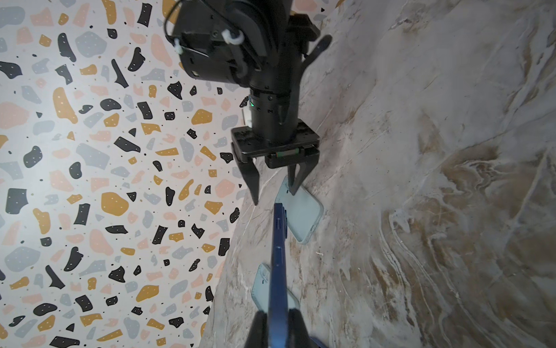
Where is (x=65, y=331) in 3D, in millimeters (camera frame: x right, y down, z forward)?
(-543, 376, 543)

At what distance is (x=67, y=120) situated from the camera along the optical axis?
546 millimetres

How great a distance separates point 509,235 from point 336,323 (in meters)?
0.199

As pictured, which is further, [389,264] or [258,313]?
[389,264]

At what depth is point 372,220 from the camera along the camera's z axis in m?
0.286

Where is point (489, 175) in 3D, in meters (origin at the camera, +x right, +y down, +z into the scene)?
(0.185, 0.002, 0.202)

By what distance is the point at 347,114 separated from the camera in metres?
0.394

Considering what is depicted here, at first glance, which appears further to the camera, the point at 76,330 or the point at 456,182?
the point at 76,330

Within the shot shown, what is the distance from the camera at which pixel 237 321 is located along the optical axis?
1.635ft

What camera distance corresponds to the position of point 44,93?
1.729ft

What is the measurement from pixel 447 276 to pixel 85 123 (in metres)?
0.747

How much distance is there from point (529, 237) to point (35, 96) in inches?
33.05

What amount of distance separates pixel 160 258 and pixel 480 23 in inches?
30.42

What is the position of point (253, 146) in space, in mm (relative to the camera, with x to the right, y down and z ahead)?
(-29, -29, 273)

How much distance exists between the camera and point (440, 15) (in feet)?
0.995

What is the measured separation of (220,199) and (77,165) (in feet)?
1.182

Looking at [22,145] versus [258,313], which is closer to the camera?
[258,313]

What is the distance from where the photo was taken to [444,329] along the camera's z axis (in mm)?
189

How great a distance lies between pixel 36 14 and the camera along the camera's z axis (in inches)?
20.37

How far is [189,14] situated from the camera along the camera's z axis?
0.224 meters

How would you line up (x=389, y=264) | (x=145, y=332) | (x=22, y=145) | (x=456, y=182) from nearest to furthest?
1. (x=456, y=182)
2. (x=389, y=264)
3. (x=22, y=145)
4. (x=145, y=332)

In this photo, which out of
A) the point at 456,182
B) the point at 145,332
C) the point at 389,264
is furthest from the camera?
the point at 145,332

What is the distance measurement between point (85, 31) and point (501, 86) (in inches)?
30.44
